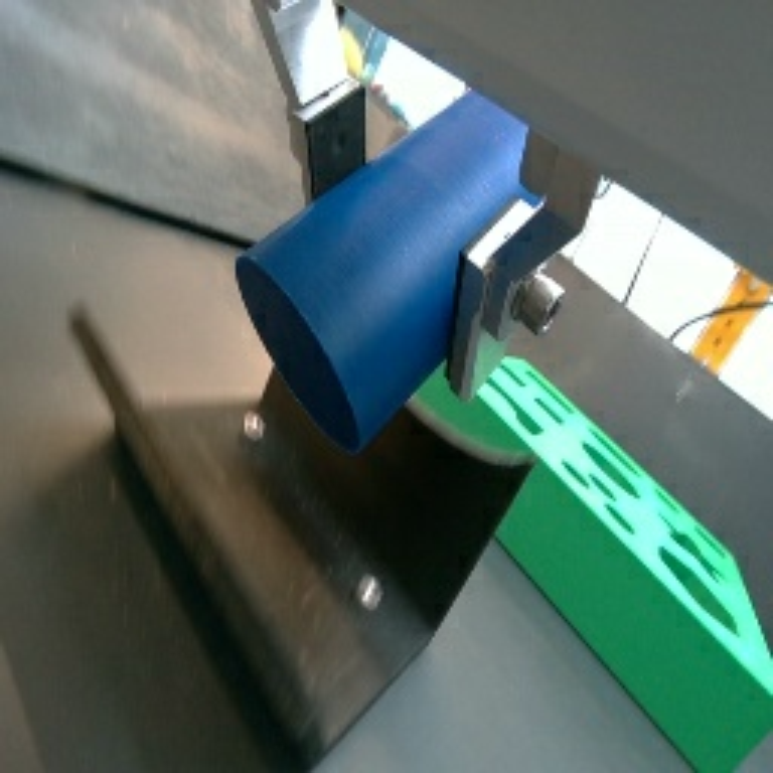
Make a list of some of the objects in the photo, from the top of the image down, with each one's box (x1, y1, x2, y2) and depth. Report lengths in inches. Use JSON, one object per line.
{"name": "black metal bracket", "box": [72, 314, 528, 764], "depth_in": 7.2}
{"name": "green block with holes", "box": [417, 359, 773, 770], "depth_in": 9.8}

